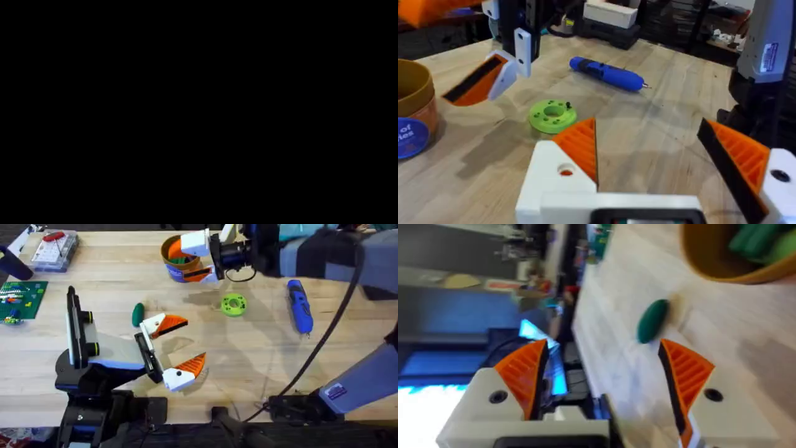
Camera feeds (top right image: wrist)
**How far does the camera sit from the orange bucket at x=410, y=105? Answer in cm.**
about 28.1 cm

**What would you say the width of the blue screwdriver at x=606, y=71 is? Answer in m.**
about 0.044 m

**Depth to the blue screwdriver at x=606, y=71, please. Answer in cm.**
about 57.5 cm

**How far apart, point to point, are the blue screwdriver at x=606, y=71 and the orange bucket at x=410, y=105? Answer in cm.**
about 40.4 cm

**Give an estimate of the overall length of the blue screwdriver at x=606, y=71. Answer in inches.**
about 8.8 in

